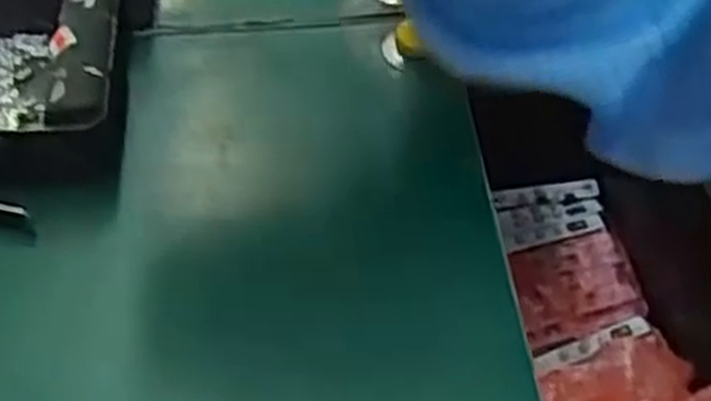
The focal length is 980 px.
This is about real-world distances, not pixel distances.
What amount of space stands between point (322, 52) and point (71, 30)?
9.8cm

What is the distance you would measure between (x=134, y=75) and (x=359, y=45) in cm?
9.2

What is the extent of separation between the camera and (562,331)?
3.734 feet

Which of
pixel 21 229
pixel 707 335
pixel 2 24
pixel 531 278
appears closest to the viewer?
pixel 21 229

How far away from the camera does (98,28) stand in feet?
1.109

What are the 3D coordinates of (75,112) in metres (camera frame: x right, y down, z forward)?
(-0.091, -0.029, 0.311)

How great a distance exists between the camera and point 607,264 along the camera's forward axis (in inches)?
48.07

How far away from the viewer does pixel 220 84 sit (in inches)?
15.50

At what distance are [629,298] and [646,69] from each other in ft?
3.022

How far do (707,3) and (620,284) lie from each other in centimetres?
93.7

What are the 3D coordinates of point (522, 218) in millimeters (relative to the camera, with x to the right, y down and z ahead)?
(210, 22, 1252)

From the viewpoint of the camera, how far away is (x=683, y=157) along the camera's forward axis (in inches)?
14.35

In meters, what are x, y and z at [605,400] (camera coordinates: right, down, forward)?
(0.243, 0.195, 0.973)

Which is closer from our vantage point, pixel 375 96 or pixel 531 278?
pixel 375 96

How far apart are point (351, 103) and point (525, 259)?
835 mm

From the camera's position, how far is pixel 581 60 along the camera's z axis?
0.304 m

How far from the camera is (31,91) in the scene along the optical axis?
35.9 centimetres

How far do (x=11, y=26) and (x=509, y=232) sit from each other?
2.972 ft

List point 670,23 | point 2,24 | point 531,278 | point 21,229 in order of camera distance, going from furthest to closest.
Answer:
1. point 531,278
2. point 2,24
3. point 21,229
4. point 670,23

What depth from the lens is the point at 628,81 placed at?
0.302 metres

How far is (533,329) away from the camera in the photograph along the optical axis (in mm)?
1127

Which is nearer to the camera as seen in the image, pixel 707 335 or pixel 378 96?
pixel 378 96

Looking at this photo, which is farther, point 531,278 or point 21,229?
point 531,278
